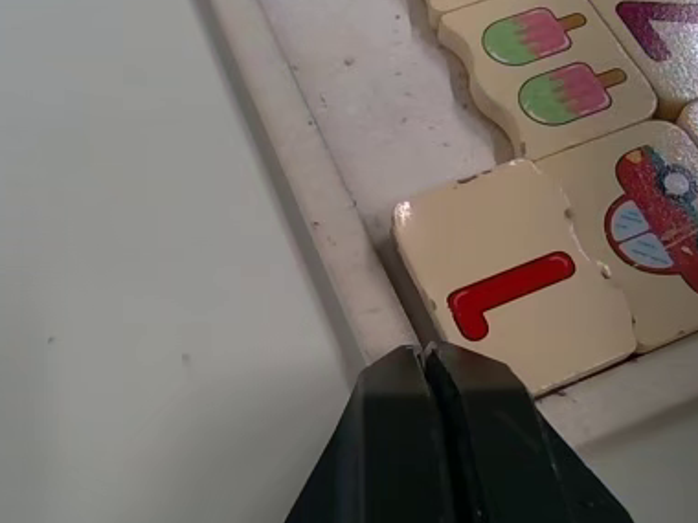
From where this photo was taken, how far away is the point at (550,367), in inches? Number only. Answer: 4.1
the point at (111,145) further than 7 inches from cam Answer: no
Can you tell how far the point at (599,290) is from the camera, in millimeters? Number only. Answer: 110
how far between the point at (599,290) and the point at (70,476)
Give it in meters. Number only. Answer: 0.084
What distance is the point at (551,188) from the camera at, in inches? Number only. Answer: 4.6
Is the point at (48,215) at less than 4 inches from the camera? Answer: no
